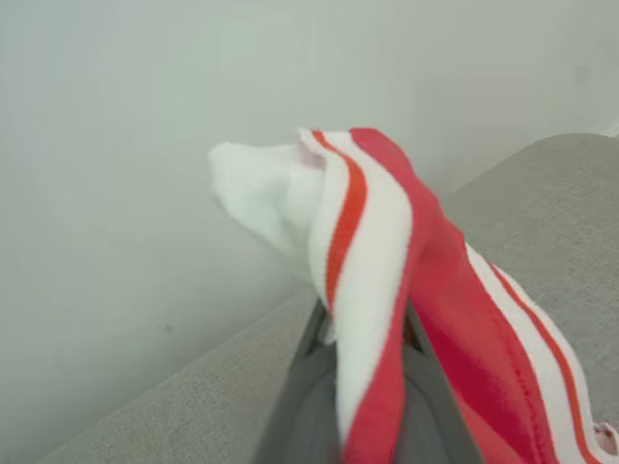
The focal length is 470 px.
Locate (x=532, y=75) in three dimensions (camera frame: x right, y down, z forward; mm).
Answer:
(332, -234, 663)

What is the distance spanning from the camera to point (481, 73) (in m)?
0.589

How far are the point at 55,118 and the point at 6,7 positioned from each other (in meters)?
0.075

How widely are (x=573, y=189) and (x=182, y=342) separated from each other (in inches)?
16.54

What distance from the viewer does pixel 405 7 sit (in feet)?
1.516

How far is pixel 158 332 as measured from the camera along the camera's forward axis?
48.8cm

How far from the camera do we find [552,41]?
0.647 metres

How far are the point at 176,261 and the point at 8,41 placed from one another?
0.742ft

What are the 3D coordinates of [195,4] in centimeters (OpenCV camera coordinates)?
(-8.5, -17.0, 34.9)

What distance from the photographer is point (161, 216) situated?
42.6cm

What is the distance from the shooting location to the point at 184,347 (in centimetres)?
51.9

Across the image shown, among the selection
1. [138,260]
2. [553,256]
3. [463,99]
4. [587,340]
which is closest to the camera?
[587,340]

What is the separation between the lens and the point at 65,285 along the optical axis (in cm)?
40.6

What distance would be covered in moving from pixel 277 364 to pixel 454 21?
0.426 meters

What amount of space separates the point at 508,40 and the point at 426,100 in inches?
6.11

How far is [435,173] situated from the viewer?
63.6 cm

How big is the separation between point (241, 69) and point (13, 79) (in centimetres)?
16.4

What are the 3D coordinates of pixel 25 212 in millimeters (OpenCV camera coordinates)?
(-209, -15, 358)

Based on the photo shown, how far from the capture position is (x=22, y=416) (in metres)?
0.442

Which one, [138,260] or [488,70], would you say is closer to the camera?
[138,260]

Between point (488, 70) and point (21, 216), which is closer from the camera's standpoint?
point (21, 216)

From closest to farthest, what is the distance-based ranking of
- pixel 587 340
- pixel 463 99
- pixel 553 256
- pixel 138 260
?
pixel 587 340 → pixel 553 256 → pixel 138 260 → pixel 463 99
